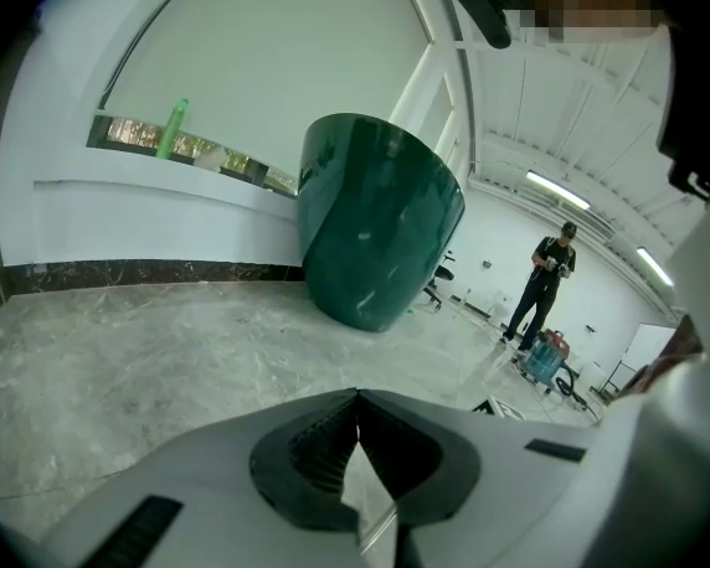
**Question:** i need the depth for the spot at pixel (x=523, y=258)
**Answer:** 308.5 centimeters

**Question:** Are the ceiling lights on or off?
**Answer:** On

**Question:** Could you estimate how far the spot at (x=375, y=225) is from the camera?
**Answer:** 53.2 centimeters

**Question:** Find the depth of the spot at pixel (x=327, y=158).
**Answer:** 50.0 centimeters

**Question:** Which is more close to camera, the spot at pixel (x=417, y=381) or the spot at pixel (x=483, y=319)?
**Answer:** the spot at pixel (x=417, y=381)

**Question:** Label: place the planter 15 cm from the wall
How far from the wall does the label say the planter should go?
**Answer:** The label says it should go 15 cm from the wall.

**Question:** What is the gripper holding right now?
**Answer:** Nothing

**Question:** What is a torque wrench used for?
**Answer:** It is used to tighten a bolt or nut to a set amount of torque.

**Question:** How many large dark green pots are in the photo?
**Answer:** There is one large dark green pot.

